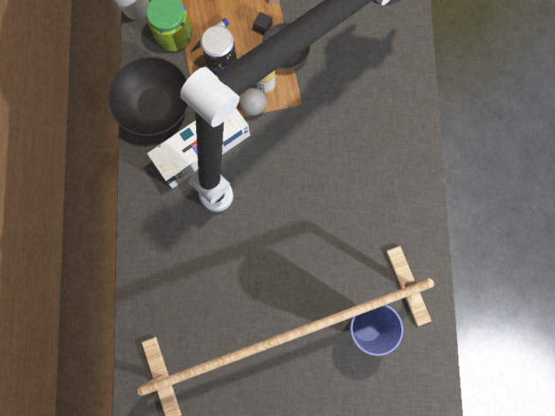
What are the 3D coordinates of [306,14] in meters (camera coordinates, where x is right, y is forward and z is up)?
(0.040, 0.765, 0.270)

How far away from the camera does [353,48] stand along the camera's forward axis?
1206 mm

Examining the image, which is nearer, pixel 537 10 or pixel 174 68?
pixel 174 68

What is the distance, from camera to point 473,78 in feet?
6.013

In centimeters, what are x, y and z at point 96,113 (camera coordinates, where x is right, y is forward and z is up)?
(-60.6, 181.4, 31.9)

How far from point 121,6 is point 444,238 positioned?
83.2 cm

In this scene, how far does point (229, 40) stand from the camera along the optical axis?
107.7 cm

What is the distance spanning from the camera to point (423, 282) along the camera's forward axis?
3.142 ft

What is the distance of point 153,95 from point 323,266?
1.701ft

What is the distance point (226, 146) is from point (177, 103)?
15.3cm

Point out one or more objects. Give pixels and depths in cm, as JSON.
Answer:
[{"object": "block", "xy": [262, 22], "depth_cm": 118.2}, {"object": "bowl", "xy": [147, 96], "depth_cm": 118.4}, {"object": "cup", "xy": [377, 330], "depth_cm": 106.9}, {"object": "ball", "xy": [252, 101], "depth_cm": 112.6}]

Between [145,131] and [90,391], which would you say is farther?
[90,391]

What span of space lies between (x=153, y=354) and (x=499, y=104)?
1.368 meters

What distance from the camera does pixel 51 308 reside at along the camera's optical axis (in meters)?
1.645

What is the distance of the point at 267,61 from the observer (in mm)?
722

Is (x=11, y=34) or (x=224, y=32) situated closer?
(x=224, y=32)

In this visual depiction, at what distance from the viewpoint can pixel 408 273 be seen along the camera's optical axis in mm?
1113

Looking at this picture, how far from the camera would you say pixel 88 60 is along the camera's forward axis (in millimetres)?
1845
